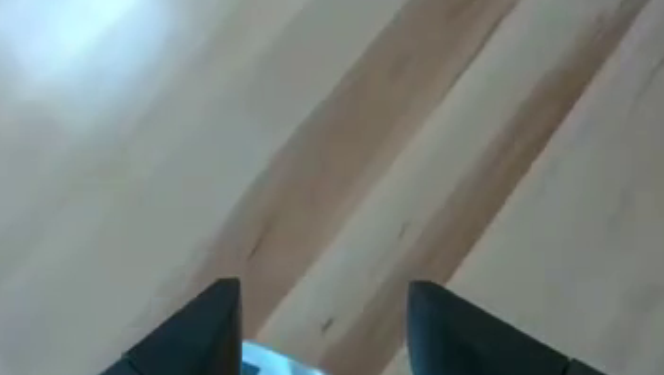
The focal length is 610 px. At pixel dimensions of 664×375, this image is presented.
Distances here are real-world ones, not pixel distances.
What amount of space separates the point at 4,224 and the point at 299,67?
15.2cm

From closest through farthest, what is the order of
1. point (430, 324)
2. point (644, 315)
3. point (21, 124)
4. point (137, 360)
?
1. point (137, 360)
2. point (430, 324)
3. point (644, 315)
4. point (21, 124)

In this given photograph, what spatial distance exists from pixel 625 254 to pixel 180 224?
0.164 m

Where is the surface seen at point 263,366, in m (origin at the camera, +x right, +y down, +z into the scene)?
(-0.024, 0.063, 0.212)

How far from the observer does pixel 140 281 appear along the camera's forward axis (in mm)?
239

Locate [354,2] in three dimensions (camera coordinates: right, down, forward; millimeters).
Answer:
(10, -87, 293)

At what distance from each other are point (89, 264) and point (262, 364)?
0.292 ft

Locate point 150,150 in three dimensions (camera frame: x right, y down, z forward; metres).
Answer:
(-0.082, -0.017, 0.271)

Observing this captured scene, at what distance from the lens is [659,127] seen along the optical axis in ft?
0.769

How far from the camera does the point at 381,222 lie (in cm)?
23.4

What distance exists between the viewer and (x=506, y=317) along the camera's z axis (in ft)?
0.686

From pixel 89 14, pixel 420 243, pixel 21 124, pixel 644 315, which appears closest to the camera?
pixel 644 315

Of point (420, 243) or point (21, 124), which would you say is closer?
point (420, 243)

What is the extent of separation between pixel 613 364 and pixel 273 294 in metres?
0.115

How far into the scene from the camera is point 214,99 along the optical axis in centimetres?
27.9

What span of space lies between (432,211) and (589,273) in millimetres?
57

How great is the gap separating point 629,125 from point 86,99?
0.783 feet

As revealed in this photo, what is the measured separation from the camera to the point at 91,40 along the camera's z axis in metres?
0.314

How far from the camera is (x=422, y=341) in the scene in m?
0.096

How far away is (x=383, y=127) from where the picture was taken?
25.5 cm

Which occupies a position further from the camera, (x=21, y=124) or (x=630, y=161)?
(x=21, y=124)

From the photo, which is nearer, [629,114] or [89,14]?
[629,114]

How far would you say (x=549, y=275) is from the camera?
214 millimetres
